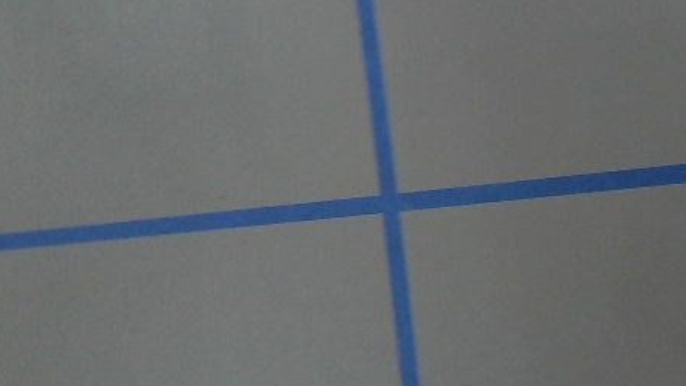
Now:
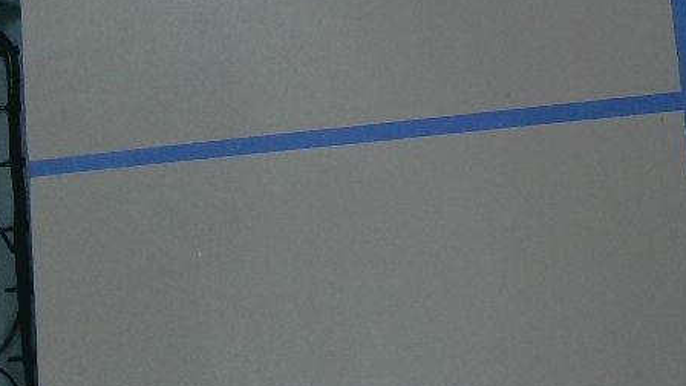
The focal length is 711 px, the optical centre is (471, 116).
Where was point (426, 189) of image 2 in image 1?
[146, 291]
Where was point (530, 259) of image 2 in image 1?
[242, 360]
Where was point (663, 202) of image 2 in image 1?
[364, 303]
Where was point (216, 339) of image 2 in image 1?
out of view
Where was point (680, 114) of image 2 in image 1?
[379, 215]
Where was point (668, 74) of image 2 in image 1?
[368, 179]
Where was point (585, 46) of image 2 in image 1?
[293, 152]
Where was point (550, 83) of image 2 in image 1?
[261, 187]
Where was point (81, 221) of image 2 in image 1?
out of view
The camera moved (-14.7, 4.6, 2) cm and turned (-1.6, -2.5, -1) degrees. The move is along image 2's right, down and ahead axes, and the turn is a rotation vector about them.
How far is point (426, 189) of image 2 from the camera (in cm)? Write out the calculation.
Match in image 1: (146, 291)
Lens distortion: small
Without the rotation = (146, 291) rotated by (1.6, 2.5, 1) degrees = (182, 262)
Disparity in x = 182 - 426 = -244 px
Pixels from centre = 182 - 471 = -289 px
Depth = (focal length × move right - pixels from centre × move ahead) / disparity = (711 × (-14.7) - (-289) × 2) / (-244) = (-10451.7 - (-578)) / (-244) = -9873.7 / (-244) = 40.5 cm
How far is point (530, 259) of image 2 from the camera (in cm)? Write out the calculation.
Match in image 1: (242, 360)
Lens distortion: small
Without the rotation = (242, 360) rotated by (1.6, 2.5, 1) degrees = (274, 331)
Disparity in x = 274 - 530 = -256 px
Pixels from centre = 274 - 471 = -197 px
Depth = (focal length × move right - pixels from centre × move ahead) / disparity = (711 × (-14.7) - (-197) × 2) / (-256) = (-10451.7 - (-394)) / (-256) = -10057.7 / (-256) = 39.3 cm
